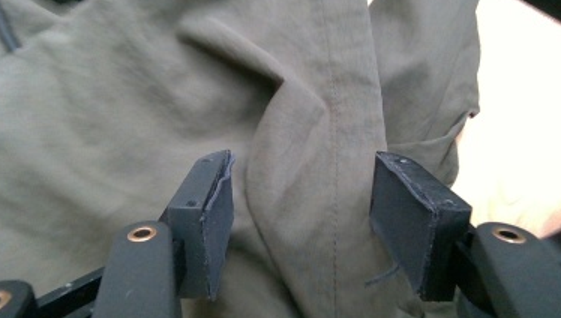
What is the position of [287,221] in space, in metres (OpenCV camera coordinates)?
(0.003, 0.027, 0.139)

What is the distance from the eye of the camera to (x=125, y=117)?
0.165 m

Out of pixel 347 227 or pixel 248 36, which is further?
pixel 248 36

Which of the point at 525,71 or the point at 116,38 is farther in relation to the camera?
the point at 525,71

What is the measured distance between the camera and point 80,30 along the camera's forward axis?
171mm

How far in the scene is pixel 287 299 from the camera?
136mm

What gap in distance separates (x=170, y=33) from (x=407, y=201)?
0.157 meters

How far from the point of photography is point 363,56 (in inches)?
6.87

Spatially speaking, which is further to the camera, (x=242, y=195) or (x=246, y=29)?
(x=246, y=29)

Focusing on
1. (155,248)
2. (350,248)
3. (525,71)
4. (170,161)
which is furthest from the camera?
(525,71)

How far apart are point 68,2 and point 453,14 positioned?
24.2 centimetres

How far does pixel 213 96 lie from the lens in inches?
6.98

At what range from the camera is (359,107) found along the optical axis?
0.551ft

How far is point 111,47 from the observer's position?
172 mm

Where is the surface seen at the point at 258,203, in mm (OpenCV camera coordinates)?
(-10, 19, 142)

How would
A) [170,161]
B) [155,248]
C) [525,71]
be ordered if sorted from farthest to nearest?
[525,71] → [170,161] → [155,248]

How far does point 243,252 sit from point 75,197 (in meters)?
0.074

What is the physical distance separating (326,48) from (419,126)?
2.92 inches

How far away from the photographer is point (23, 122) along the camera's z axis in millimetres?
145

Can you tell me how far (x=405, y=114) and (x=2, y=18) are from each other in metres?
0.230

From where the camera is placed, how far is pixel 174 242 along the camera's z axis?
0.239ft

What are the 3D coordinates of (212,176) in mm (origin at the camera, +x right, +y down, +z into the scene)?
(-19, 5, 89)

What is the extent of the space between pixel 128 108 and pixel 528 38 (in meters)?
0.374
